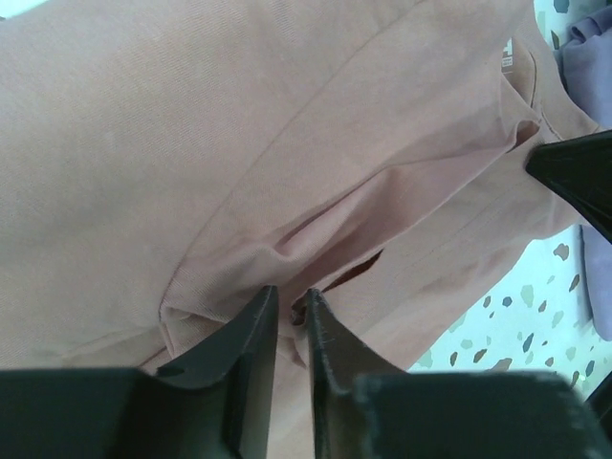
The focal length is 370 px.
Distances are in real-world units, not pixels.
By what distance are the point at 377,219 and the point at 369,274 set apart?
0.028 meters

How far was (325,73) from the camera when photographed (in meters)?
0.147

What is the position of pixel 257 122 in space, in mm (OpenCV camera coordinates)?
(-20, -41, 139)

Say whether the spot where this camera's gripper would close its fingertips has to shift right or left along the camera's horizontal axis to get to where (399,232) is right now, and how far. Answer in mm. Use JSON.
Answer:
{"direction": "right", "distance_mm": 47}

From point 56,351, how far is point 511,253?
0.775ft

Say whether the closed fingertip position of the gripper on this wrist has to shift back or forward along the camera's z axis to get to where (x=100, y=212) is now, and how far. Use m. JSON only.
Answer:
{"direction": "back", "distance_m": 0.021}

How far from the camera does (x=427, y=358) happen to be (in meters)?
0.236

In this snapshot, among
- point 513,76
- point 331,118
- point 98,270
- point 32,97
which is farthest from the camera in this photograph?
point 513,76

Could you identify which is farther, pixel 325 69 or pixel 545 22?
pixel 545 22

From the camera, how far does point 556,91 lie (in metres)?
0.221

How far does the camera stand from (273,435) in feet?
0.610

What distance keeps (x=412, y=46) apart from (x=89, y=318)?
0.558 ft

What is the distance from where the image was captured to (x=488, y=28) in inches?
6.68

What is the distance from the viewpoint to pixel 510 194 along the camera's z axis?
7.72 inches

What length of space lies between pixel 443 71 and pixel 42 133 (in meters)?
0.164

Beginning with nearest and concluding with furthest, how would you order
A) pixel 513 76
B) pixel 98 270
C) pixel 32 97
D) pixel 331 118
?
pixel 32 97 → pixel 98 270 → pixel 331 118 → pixel 513 76

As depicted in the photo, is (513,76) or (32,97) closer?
(32,97)

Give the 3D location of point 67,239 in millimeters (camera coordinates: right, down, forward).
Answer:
(-85, 2, 128)

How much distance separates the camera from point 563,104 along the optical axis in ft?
0.737

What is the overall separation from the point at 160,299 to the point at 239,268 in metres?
0.031

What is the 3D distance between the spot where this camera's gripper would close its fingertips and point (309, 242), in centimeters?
2.2

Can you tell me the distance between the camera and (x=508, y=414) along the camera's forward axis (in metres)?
0.031

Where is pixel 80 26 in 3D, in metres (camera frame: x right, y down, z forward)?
(-0.072, -0.064, 0.115)

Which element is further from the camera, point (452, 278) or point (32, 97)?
point (452, 278)

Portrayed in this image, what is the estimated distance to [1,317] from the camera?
4.98 inches

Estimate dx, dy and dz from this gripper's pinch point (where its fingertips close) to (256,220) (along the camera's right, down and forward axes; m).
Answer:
(-0.014, -0.029, 0.004)

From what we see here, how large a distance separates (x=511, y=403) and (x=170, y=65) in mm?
128
